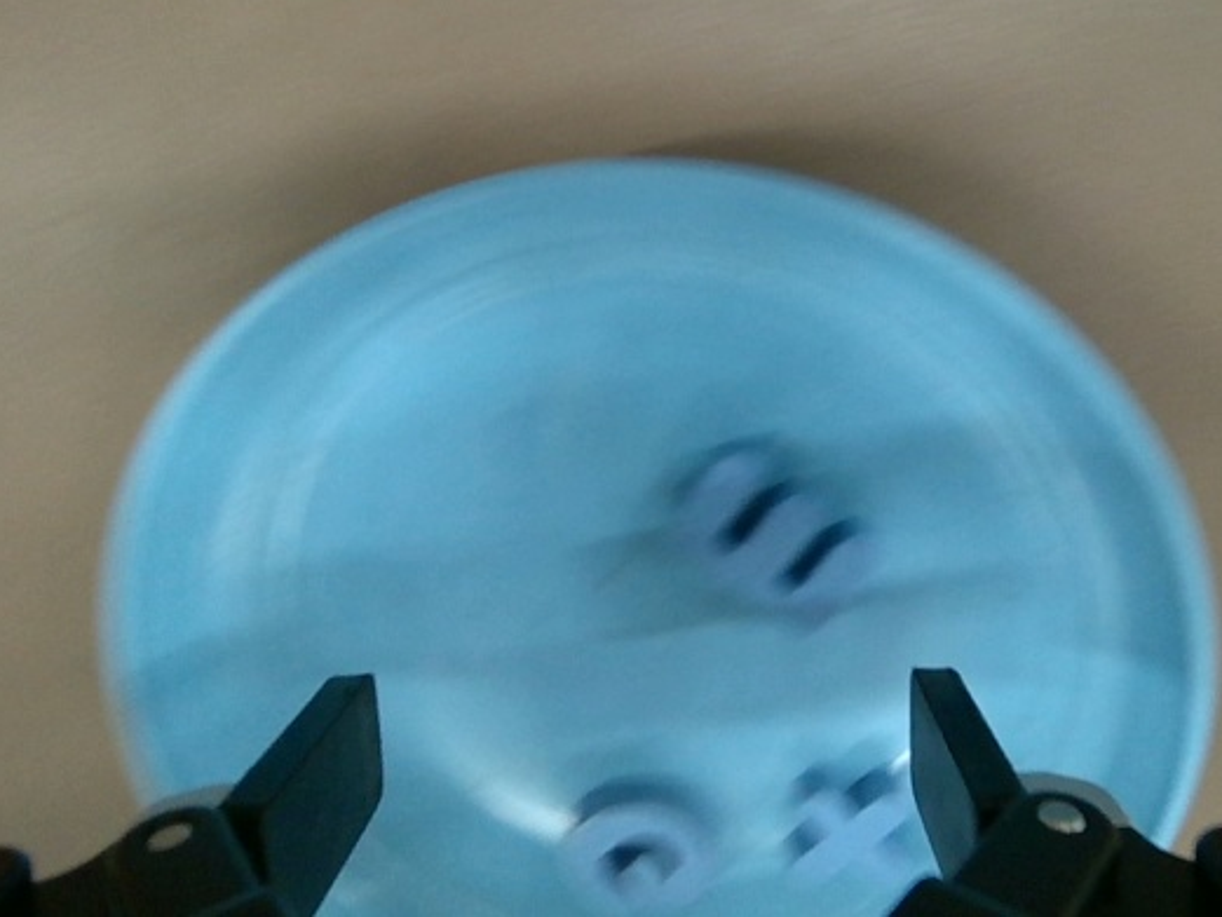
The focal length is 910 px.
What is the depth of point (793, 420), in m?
0.17
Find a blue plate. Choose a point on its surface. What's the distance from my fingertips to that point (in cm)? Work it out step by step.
Where the fingertips would meet: pixel (644, 688), depth ≈ 16.4 cm
Blue plate: pixel (421, 451), depth ≈ 17.4 cm
Forward = object depth − fingertip depth = 17.4 − 16.4 = 1.0 cm
Right of the fingertips ≈ -4.3 cm
Down from the fingertips ≈ -4.2 cm
Total distance = √(forward² + right² + down²) = √(1.0² + (-4.3)² + (-4.2)²) = 6.1 cm
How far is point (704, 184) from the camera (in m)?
0.14
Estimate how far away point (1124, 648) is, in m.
0.16
